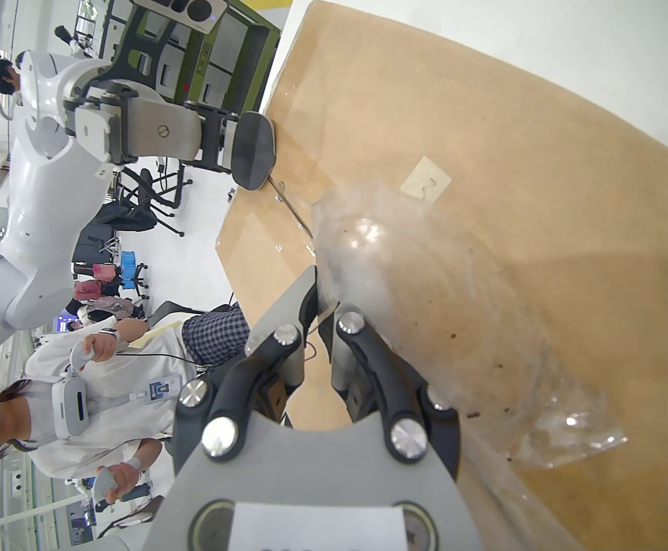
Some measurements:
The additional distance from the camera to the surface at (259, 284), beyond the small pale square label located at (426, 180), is 0.108 meters.
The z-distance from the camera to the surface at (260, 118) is 0.196 meters.
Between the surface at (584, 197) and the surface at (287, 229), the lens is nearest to the surface at (584, 197).
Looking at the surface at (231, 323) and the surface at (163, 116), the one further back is the surface at (231, 323).
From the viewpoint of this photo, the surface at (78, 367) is 0.642 meters away.
